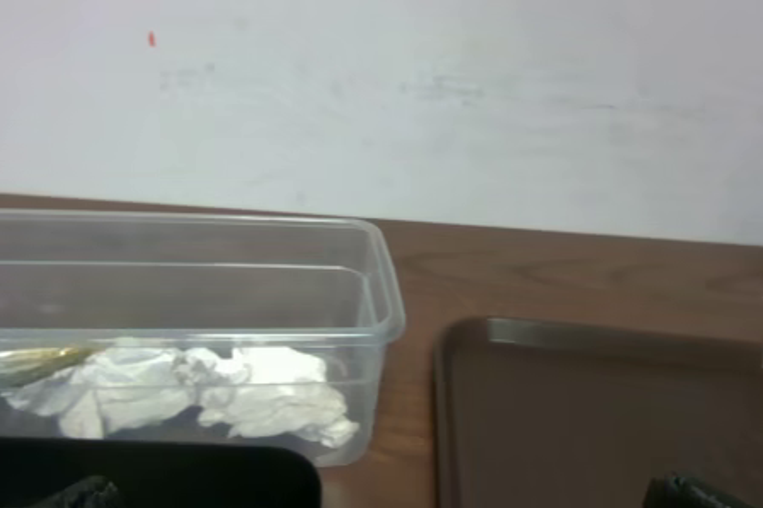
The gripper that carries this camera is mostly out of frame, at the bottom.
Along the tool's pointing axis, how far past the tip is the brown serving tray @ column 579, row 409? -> 9.2 in
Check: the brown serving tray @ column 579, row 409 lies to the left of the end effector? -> no
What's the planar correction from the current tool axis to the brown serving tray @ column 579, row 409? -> 5.3 in to the right, 6.1 in down
